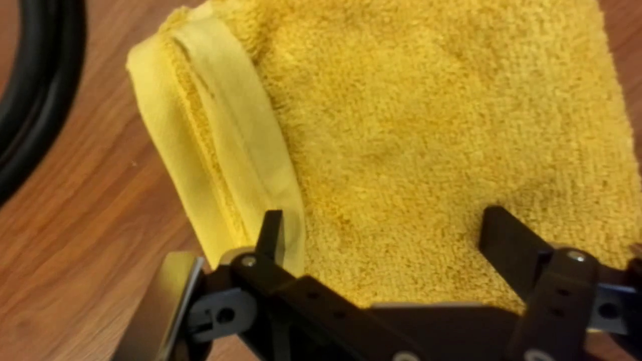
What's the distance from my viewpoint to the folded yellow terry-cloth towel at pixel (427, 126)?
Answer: 6.1in
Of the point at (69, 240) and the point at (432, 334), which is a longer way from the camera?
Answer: The point at (69, 240)
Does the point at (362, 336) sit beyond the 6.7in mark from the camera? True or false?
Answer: False
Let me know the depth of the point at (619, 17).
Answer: 5.6in
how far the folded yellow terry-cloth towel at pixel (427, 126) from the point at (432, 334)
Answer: 3.7in
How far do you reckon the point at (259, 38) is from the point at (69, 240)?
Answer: 6.5in
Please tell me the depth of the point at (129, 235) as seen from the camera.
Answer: 8.1in
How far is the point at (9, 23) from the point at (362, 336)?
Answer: 8.8in
